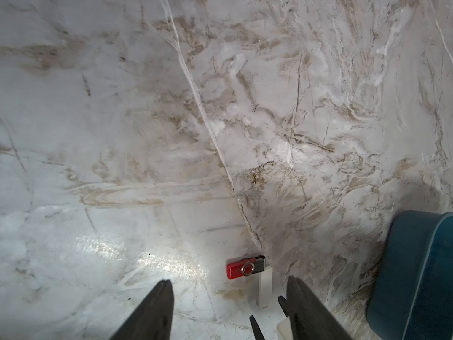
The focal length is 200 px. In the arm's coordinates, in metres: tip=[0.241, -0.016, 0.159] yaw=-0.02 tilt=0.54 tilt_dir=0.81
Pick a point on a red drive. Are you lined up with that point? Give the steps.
Red drive: at (250, 266)
Going straight down, the gripper lands at: (183, 211)
Gap right in the image ≈ 0.083 m
Gap up in the image ≈ -0.072 m
Image right, in the arm's axes = (cos(yaw), sin(yaw)) = (cos(-0.02), sin(-0.02)) = (1.000, -0.020)
Image up, in the arm's axes = (-sin(yaw), cos(yaw)) = (0.020, 1.000)
Move = gap right × image right + gap up × image up = 0.083 × (1.000, -0.020) + (-0.072) × (0.020, 1.000) = (0.082, -0.074) m
Goal = tip + move = (0.241, -0.016) + (0.082, -0.074) = (0.323, -0.090) m
Distance to move = √(0.082² + (-0.074)²) = 0.110 m
Lined up (within 0.02 m)? 0.110 ≥ 0.02, so no
